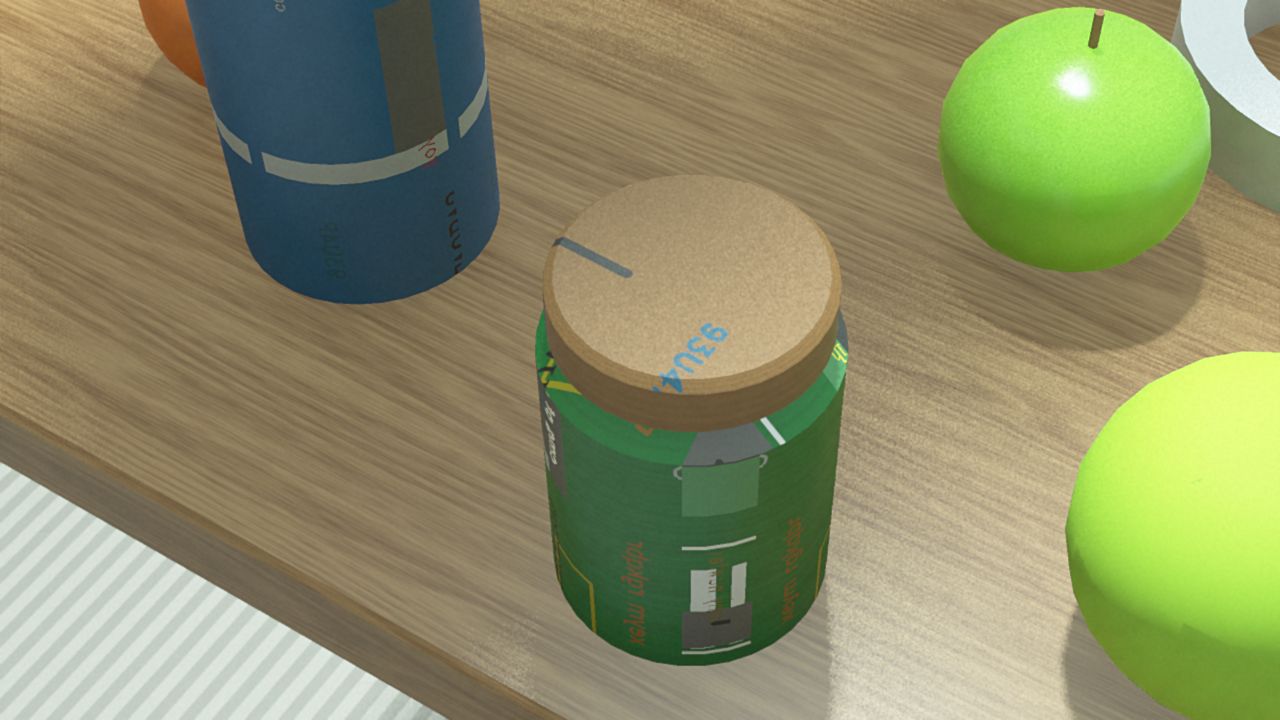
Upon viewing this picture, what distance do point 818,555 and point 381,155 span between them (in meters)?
0.139

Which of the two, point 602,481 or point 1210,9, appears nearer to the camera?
point 602,481

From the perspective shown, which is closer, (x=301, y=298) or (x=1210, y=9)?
(x=301, y=298)

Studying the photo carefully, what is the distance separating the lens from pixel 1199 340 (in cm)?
47.4

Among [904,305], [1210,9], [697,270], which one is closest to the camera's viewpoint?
[697,270]

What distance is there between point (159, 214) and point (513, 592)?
159mm

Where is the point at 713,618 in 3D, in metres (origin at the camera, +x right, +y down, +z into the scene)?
(0.015, 0.054, 0.394)

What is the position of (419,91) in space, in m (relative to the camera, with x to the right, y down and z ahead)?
(-0.051, -0.062, 0.434)

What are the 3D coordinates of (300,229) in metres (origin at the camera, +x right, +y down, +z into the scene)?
(-0.083, -0.032, 0.461)

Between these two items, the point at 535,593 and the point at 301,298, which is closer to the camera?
the point at 535,593

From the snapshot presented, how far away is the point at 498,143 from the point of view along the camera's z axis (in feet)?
1.725

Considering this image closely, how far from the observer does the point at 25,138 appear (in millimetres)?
530

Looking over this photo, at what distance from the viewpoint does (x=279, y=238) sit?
468 mm

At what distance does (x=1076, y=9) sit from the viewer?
1.541 ft

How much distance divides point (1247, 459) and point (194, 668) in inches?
45.75

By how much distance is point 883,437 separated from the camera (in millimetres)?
456

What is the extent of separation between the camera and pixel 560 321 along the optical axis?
352 millimetres

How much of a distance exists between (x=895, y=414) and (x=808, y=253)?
0.109 meters

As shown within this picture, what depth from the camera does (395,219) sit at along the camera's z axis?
45.9 centimetres

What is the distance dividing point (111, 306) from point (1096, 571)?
260mm

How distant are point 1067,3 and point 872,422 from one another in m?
0.174

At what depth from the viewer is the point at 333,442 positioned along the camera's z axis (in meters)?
0.458

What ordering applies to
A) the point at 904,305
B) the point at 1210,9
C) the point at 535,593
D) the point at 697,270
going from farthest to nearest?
the point at 1210,9
the point at 904,305
the point at 535,593
the point at 697,270
